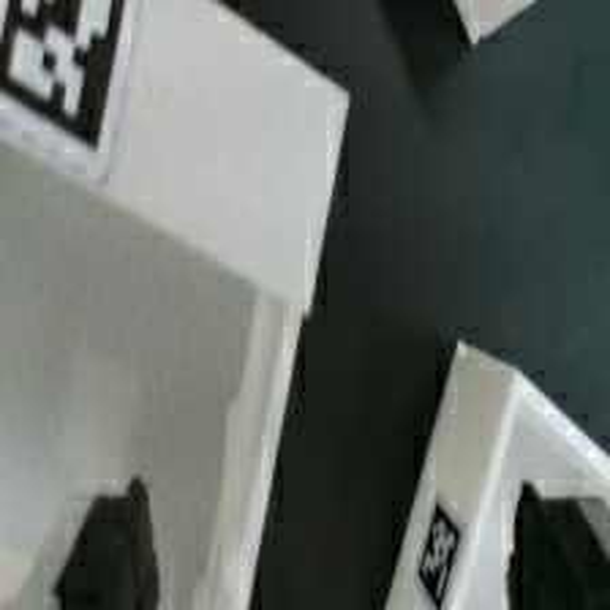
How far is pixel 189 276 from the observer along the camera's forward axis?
0.600 ft

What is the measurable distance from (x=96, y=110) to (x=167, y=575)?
135 millimetres

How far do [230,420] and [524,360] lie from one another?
0.144 metres

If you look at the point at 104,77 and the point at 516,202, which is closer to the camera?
the point at 104,77

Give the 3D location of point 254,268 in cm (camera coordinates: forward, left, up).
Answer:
(9.2, 1.2, 0.4)

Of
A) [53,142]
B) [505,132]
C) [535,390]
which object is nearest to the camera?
[53,142]

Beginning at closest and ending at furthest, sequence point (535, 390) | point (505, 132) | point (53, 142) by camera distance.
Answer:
point (53, 142)
point (535, 390)
point (505, 132)

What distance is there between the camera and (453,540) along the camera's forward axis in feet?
0.574

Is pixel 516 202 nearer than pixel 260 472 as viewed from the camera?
No

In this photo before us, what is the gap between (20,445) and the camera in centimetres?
17.5

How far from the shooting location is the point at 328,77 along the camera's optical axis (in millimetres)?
191

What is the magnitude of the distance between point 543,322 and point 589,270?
29 mm

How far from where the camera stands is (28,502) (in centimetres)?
17.6

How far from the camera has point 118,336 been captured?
17.9 cm

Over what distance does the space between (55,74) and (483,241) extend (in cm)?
18.1

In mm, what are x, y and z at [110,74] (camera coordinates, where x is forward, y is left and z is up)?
(87, 40, 26)

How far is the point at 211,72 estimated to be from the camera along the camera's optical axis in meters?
0.089

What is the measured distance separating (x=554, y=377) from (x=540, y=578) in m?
0.161

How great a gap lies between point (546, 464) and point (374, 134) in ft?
0.414

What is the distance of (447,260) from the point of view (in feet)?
0.670

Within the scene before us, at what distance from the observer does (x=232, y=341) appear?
0.187 meters

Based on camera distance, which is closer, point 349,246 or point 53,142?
point 53,142

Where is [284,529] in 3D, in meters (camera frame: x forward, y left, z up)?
(0.197, 0.011, -0.059)
